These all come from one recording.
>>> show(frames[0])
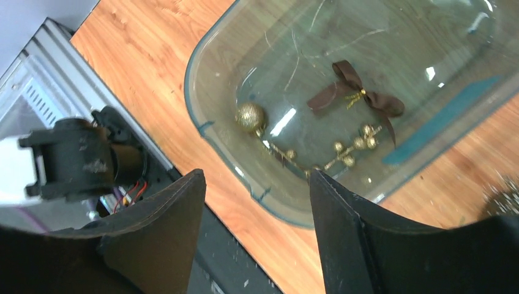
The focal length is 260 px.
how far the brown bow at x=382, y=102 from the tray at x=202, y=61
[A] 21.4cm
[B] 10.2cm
A
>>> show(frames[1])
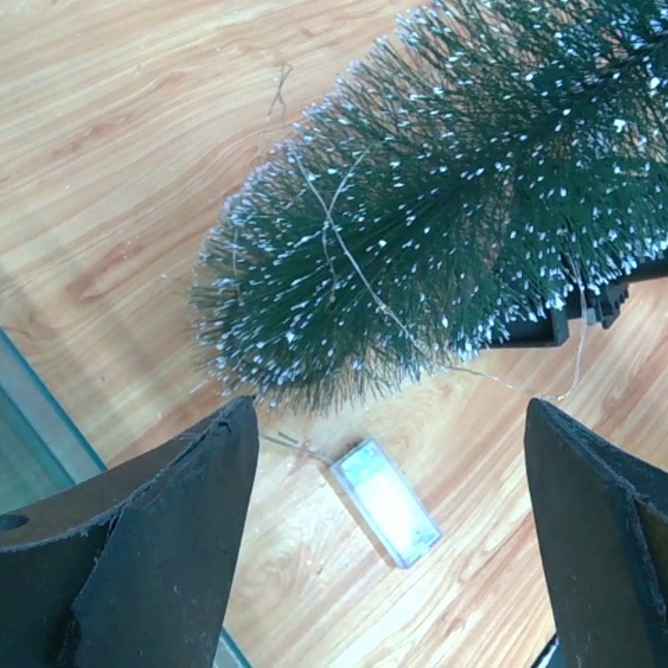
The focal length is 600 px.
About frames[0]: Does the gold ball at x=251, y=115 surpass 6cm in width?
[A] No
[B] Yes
A
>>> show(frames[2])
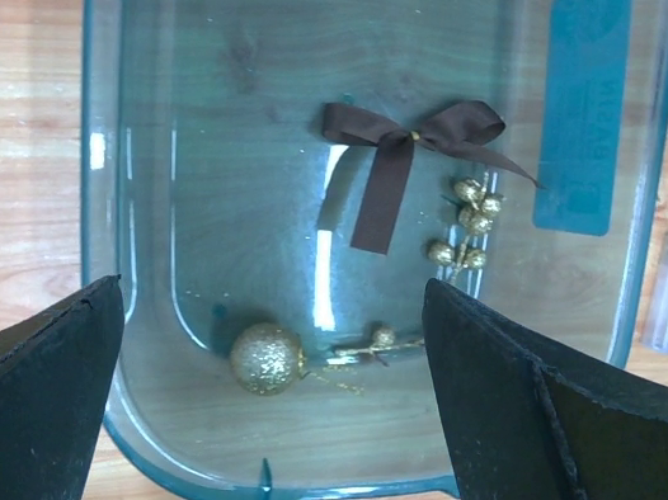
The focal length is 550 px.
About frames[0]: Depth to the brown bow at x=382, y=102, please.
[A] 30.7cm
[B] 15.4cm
A
